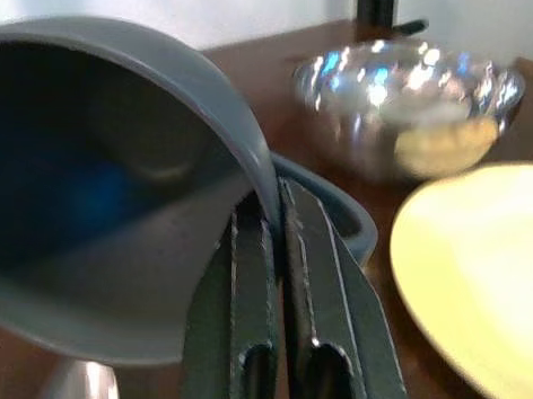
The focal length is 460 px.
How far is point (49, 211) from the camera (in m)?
0.128
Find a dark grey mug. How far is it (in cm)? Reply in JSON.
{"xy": [16, 149], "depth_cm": 11.7}
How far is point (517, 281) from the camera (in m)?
0.246
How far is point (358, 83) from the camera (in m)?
0.381
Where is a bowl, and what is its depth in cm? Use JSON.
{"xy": [402, 109], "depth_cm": 37.1}
